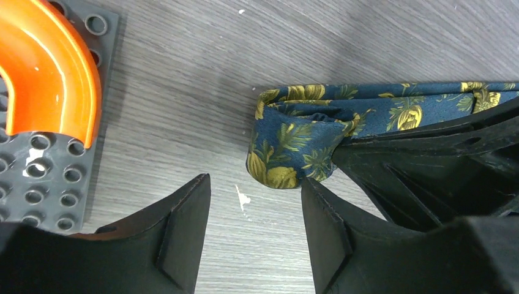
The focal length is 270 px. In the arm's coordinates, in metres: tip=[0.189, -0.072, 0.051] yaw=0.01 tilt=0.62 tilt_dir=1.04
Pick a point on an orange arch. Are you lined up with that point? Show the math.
Orange arch: at (49, 73)
Spot straight below the gripper: (235, 155)
Error right in the picture ≈ -0.089 m
Error up in the picture ≈ 0.060 m
Picture right, in the arm's axes = (cos(yaw), sin(yaw)) = (cos(0.01), sin(0.01)) = (1.000, 0.010)
Picture up, in the arm's axes = (-sin(yaw), cos(yaw)) = (-0.010, 1.000)
Move = error right * picture right + error up * picture up = -0.089 * (1.000, 0.010) + 0.060 * (-0.010, 1.000) = (-0.090, 0.059) m
New position = tip + move = (0.189, -0.072) + (-0.090, 0.059) = (0.099, -0.013) m
Length of the move = sqrt((-0.090)^2 + 0.059^2) = 0.108 m
Lined up (within 0.02 m)? 0.108 >= 0.02, so no
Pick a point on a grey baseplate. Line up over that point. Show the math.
Grey baseplate: at (46, 159)
Spot straight below the gripper: (235, 155)
Error right in the picture ≈ -0.106 m
Error up in the picture ≈ 0.016 m
Picture right, in the arm's axes = (cos(yaw), sin(yaw)) = (cos(0.01), sin(0.01)) = (1.000, 0.010)
Picture up, in the arm's axes = (-sin(yaw), cos(yaw)) = (-0.010, 1.000)
Move = error right * picture right + error up * picture up = -0.106 * (1.000, 0.010) + 0.016 * (-0.010, 1.000) = (-0.106, 0.015) m
New position = tip + move = (0.189, -0.072) + (-0.106, 0.015) = (0.083, -0.057) m
Length of the move = sqrt((-0.106)^2 + 0.015^2) = 0.107 m
Lined up to begin with (within 0.02 m)? 0.107 >= 0.02, so no
